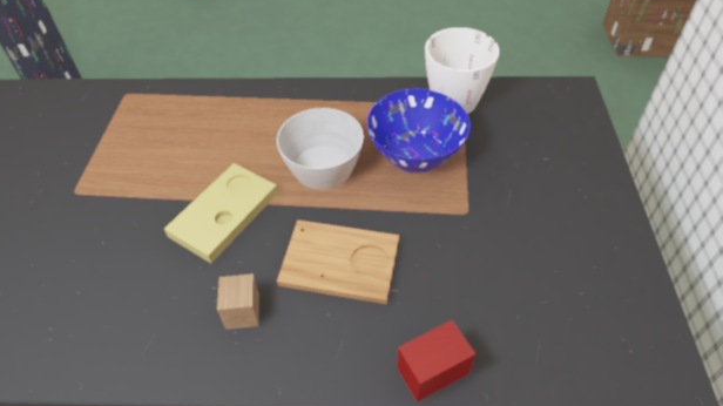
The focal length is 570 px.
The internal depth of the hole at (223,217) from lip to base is 1.0 cm.
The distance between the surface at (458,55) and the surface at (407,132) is 14.1 cm.
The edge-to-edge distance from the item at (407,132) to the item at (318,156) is 0.8 cm.
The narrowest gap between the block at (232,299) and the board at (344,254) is 2.4 cm.
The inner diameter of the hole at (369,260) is 4.4 cm.
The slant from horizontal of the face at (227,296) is 0 degrees.
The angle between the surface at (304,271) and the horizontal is 0 degrees.
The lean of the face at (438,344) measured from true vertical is 90 degrees.
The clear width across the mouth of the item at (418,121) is 13.0 cm.
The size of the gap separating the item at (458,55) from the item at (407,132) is 1.2 cm.
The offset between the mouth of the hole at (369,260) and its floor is 0.5 cm.
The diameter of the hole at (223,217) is 2.2 cm.
